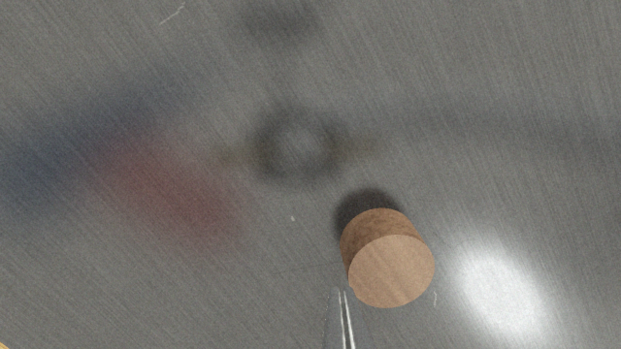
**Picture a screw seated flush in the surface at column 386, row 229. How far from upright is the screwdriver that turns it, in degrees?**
90°.

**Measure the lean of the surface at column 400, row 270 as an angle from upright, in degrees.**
90°.

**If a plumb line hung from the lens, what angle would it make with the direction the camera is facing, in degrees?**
22°.

